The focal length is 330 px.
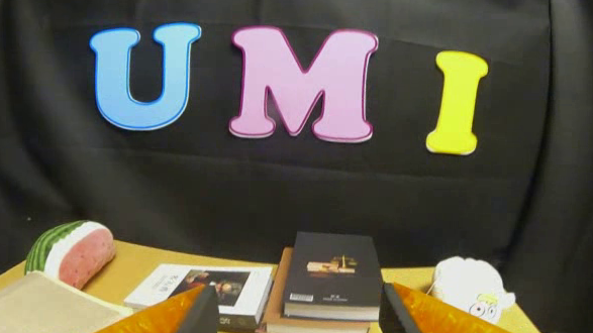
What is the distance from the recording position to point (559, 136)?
797 millimetres

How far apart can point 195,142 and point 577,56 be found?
4.026 ft

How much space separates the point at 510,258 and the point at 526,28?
34.73 inches

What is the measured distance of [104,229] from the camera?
0.691m

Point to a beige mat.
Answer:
(18, 322)

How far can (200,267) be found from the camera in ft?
2.160

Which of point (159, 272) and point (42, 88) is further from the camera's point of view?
point (42, 88)

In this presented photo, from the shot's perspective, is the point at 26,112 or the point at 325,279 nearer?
the point at 325,279

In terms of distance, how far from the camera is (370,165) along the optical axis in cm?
87.2

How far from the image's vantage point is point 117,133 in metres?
0.858

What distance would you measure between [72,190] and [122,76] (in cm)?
44.1

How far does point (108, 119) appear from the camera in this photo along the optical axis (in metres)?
0.847

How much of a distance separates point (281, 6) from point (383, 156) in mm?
532

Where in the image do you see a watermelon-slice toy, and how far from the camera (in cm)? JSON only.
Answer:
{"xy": [72, 252], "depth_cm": 55.9}

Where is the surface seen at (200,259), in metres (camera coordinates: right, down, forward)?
(-0.241, 0.271, 0.781)

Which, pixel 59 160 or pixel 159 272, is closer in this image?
pixel 159 272

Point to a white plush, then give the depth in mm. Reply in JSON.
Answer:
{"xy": [471, 287], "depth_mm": 506}

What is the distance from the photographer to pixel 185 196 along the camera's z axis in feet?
2.949

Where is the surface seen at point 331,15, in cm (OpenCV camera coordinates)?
(8.9, -44.5, 76.8)

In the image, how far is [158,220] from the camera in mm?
911

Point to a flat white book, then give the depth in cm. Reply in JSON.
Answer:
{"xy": [244, 293], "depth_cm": 55.1}
